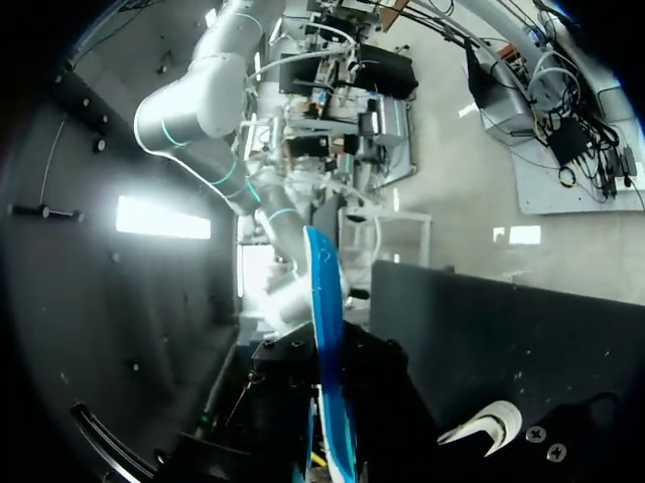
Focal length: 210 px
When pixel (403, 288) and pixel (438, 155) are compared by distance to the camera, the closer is pixel (403, 288).
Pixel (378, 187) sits 2.25 metres from the camera.
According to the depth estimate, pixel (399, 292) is 0.52 metres from the camera.
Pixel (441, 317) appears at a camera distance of 0.35 metres.
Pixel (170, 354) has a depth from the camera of 2.71 metres.
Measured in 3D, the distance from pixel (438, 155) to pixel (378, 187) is 0.98 metres.
